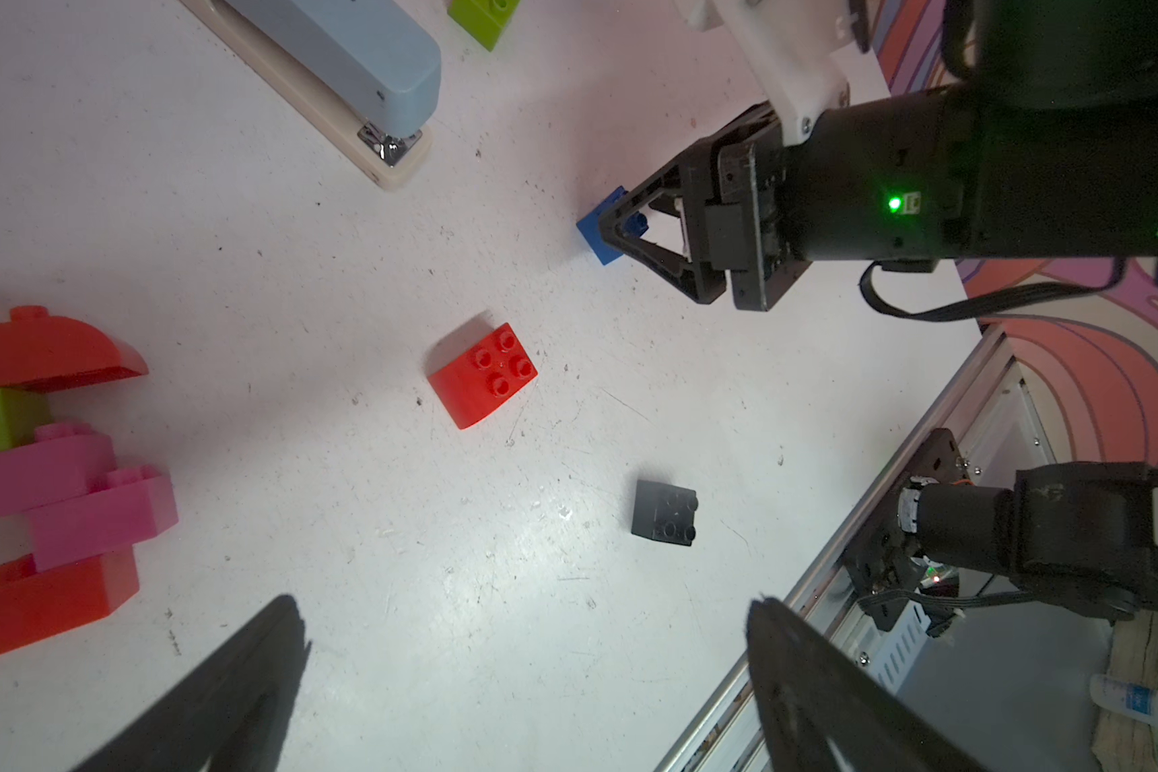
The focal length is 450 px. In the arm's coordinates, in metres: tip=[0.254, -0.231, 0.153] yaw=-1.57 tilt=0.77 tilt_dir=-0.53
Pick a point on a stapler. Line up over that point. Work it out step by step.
Stapler: pixel (317, 29)
Spot straight below the gripper: (391, 527)
Gap right in the image: about -0.048 m
Gap up in the image: about 0.185 m
Image right, in the arm's axes = (cos(yaw), sin(yaw)) = (cos(-1.57), sin(-1.57)) = (0.001, -1.000)
Image up, in the arm's axes = (-sin(yaw), cos(yaw)) = (1.000, 0.001)
Move = gap right * image right + gap up * image up = -0.048 * (0.001, -1.000) + 0.185 * (1.000, 0.001) = (0.185, 0.048) m
Goal = tip + move = (0.254, -0.231) + (0.185, 0.048) = (0.439, -0.183) m
Distance to move = sqrt(0.185^2 + 0.048^2) = 0.191 m
Lined up before moving (within 0.02 m)? 0.191 >= 0.02, so no
